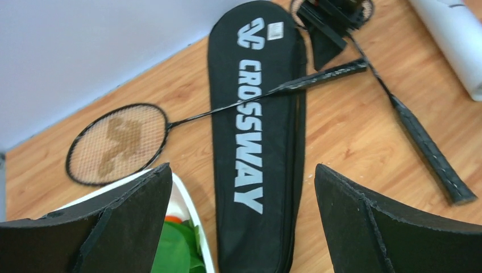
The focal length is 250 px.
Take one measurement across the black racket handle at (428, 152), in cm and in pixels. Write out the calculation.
Real size ≈ 17.6 cm
Endpoints: (394, 107), (467, 203)
Apparent size = √((467 − 394)² + (203 − 107)²) = 121 px
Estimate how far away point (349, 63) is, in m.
0.478
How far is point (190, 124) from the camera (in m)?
0.516
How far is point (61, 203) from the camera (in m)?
0.475
